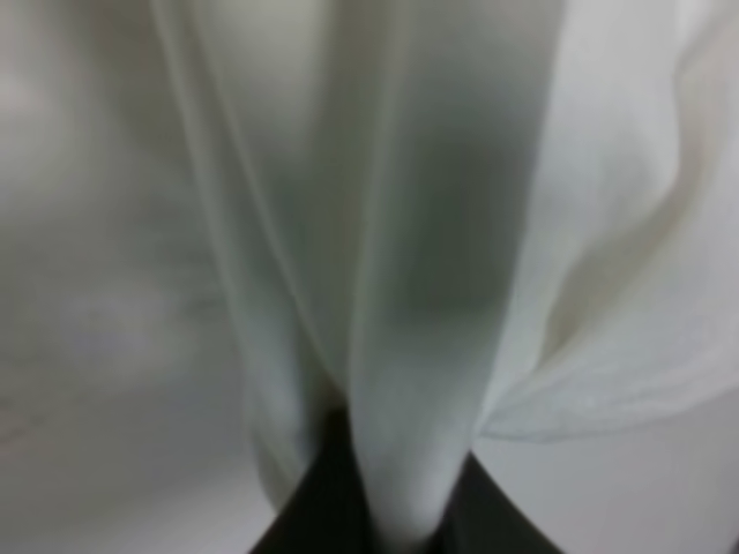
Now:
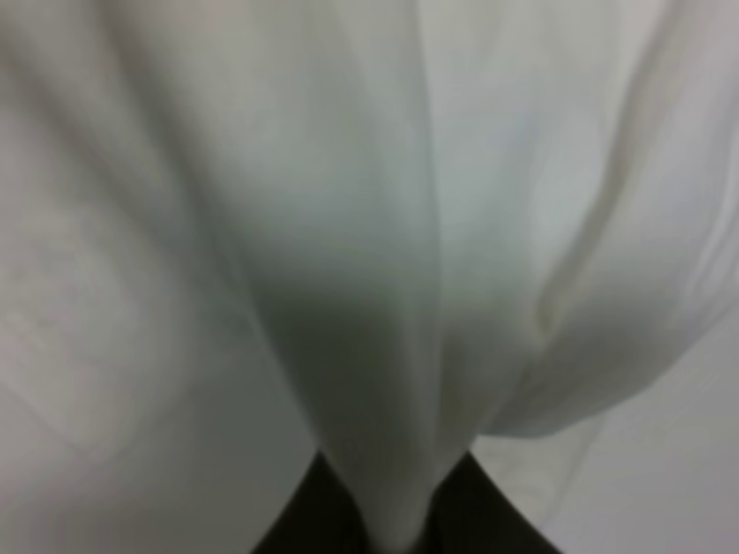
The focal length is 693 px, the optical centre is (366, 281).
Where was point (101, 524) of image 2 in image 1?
on the gripper
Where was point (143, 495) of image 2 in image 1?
on the gripper
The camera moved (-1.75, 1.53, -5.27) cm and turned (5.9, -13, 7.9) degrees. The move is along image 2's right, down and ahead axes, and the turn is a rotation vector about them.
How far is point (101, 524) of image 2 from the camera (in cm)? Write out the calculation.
Same point in image 1: it moves with the camera, so can't triangulate
Depth by eye ≈ 9.6 cm
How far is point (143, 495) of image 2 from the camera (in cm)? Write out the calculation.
Same point in image 1: it moves with the camera, so can't triangulate
Depth by eye ≈ 11.2 cm
